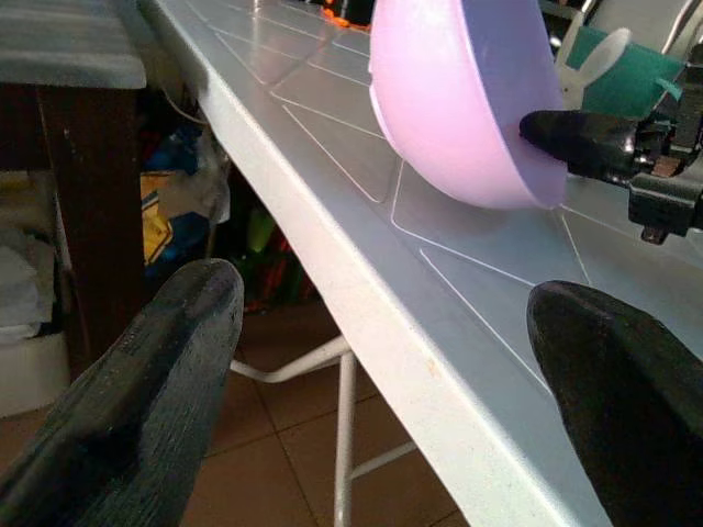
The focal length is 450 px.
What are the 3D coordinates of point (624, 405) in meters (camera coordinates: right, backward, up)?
(0.043, -0.069, -0.022)

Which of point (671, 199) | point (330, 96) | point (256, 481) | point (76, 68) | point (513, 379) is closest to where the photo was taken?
point (513, 379)

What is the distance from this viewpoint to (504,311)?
0.198m

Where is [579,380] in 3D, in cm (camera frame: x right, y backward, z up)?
(4.2, -8.1, -2.1)

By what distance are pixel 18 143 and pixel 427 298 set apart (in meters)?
0.311

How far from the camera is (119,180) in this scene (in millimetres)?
371

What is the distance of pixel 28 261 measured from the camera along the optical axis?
2.493ft

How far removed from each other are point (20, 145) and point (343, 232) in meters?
0.258

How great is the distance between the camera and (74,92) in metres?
0.306

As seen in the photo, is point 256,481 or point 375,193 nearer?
point 375,193

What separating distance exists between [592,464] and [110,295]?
0.475m

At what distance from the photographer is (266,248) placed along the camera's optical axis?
95.2cm

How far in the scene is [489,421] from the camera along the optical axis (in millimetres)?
161

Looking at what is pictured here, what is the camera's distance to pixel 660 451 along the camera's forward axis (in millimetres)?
62

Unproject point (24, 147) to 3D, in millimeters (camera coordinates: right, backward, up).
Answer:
(-235, -317, 84)

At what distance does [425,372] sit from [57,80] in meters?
0.294

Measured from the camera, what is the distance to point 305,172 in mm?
264

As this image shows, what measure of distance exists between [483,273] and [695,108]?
0.384ft

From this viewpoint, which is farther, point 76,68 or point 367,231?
point 76,68

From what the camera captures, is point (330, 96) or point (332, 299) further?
point (330, 96)

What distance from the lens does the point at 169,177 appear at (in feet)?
2.535

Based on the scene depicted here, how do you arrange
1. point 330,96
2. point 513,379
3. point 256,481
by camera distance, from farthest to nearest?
point 256,481 > point 330,96 > point 513,379
